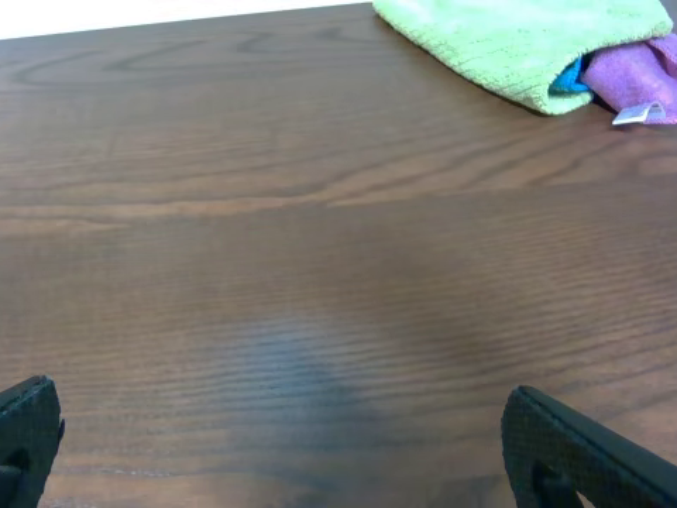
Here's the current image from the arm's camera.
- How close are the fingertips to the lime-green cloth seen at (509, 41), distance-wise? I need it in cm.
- 40.1 cm, roughly.
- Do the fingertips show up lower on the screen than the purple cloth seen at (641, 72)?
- Yep.
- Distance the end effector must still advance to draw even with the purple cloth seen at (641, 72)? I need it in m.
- Estimated 0.299 m.
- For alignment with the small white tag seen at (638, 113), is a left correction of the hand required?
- nope
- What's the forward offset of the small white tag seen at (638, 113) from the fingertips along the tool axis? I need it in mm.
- The small white tag seen at (638, 113) is 275 mm ahead.
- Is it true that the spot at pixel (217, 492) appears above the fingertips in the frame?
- Nope.
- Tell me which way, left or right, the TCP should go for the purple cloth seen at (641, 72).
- Right!
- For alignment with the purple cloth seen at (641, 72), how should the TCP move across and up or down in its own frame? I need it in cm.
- In gripper coordinates, pointing the fingers straight at the purple cloth seen at (641, 72) calls for a shift of 27.3 cm to the right and 5.2 cm up.
